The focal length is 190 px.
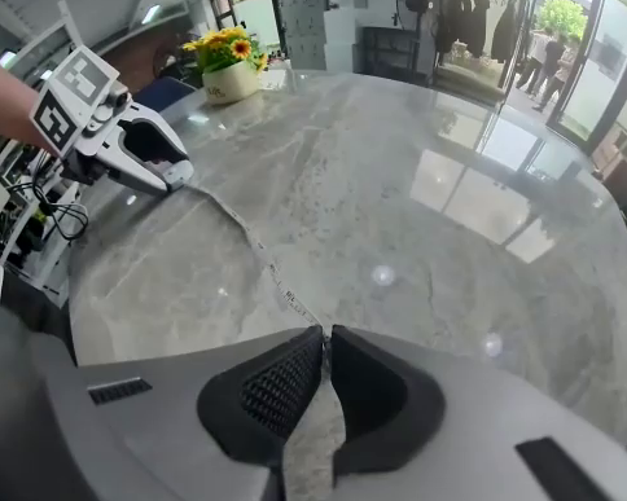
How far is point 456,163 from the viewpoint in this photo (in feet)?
0.57

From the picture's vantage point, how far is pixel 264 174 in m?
0.21

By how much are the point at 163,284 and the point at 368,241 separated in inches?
7.42

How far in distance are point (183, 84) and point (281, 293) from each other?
1.11 metres

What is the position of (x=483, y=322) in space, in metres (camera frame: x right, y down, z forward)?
(0.118, 0.055, 0.105)

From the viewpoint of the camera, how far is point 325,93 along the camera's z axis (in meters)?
0.30

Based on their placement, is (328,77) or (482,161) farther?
(328,77)

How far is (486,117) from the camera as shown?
216 millimetres

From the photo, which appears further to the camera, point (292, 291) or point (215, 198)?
point (215, 198)

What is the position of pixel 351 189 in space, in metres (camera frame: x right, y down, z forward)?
(0.036, -0.058, 0.177)

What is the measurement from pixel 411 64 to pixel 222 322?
332.6cm

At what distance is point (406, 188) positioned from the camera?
0.17 m

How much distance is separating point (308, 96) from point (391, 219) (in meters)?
0.31

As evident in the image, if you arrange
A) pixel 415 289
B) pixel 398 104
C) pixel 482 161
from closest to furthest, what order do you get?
pixel 415 289
pixel 482 161
pixel 398 104

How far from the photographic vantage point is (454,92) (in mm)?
1788

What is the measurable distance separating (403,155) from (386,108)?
134 millimetres

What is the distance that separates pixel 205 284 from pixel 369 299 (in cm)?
13.1

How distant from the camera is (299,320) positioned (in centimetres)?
13.1

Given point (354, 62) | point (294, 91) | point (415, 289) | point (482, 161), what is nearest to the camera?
point (415, 289)

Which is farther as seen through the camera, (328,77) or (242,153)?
(328,77)

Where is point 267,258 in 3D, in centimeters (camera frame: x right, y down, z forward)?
(-3.7, 0.7, 15.7)

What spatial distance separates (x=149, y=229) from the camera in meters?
0.20

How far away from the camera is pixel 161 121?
7.50 inches
